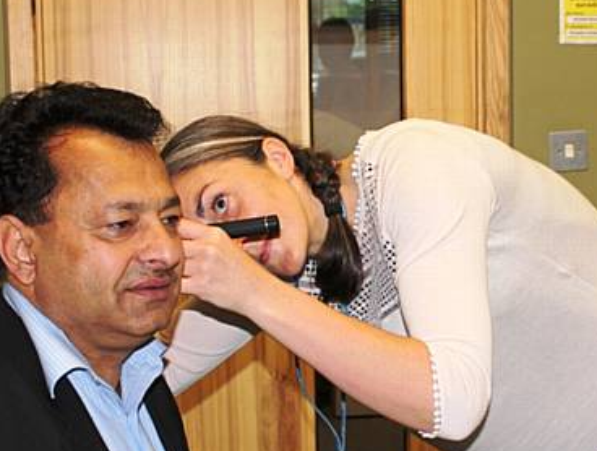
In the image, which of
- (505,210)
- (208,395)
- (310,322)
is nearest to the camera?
(310,322)

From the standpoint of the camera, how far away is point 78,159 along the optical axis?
129 cm

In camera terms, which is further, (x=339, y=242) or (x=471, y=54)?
(x=471, y=54)

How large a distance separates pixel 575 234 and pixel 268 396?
1447 mm

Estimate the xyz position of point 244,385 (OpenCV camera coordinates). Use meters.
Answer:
(-0.15, 0.45, 2.83)

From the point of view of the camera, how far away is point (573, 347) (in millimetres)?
1582

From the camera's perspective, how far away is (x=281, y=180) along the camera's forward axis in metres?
1.55

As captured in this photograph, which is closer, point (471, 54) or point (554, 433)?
point (554, 433)

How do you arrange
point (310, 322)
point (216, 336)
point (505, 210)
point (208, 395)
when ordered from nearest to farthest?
point (310, 322) → point (505, 210) → point (216, 336) → point (208, 395)

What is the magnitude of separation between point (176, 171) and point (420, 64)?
151 centimetres

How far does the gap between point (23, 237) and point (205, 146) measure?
1.10ft

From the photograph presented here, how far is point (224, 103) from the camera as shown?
2.83 m

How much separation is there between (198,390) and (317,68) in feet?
3.18

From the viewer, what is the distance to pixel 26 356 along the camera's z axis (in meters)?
1.22

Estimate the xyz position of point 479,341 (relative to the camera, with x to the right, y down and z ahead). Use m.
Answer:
(0.23, 0.15, 1.25)

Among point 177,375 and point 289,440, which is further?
point 289,440

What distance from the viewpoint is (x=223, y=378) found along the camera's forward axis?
2828 mm

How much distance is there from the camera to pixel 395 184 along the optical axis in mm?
1389

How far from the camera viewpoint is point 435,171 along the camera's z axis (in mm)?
1352

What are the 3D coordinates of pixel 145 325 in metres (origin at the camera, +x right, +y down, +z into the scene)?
(-0.20, 0.13, 1.33)

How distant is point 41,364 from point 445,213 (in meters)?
0.54

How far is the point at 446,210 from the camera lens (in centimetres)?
131

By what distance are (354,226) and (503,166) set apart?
271 millimetres
